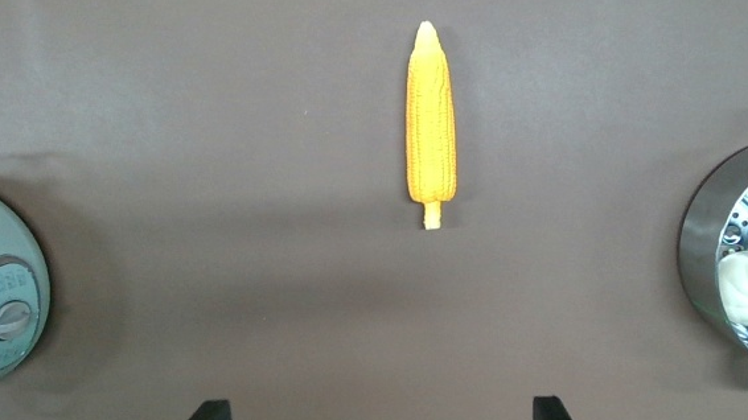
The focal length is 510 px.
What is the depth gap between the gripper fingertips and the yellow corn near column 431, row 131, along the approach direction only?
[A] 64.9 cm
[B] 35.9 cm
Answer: B
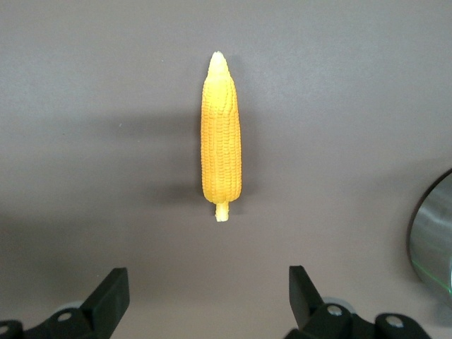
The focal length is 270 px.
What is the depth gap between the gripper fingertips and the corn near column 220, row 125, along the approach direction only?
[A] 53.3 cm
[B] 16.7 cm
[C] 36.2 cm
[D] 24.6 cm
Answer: B
